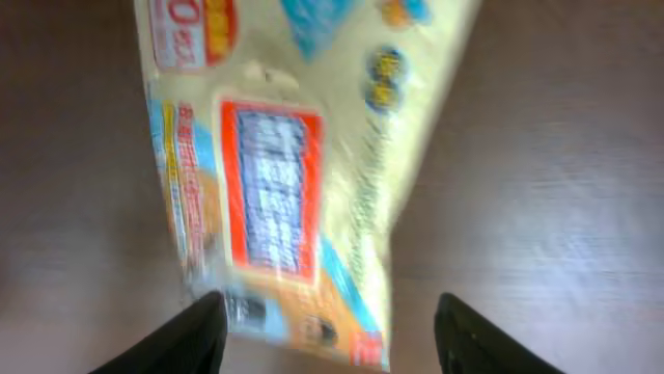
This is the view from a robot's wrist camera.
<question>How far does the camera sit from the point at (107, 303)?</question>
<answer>26.4 cm</answer>
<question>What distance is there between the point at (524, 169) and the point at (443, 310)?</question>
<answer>9.8 cm</answer>
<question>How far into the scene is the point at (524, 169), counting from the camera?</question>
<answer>15.5 cm</answer>
